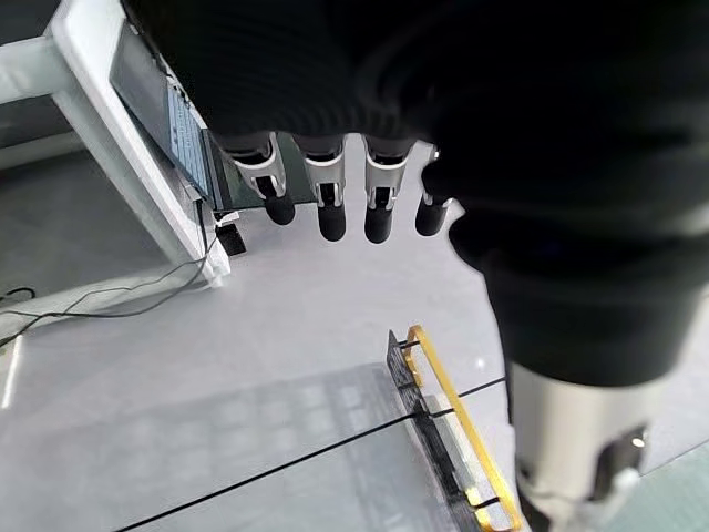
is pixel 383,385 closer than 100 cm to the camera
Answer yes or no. yes
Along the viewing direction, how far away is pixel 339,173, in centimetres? approx. 13.5 cm
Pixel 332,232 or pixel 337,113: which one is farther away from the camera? pixel 332,232
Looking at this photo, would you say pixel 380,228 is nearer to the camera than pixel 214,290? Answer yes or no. yes
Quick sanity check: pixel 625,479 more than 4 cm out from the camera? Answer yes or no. yes
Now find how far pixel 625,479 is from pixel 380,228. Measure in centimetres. approx. 14.0 cm
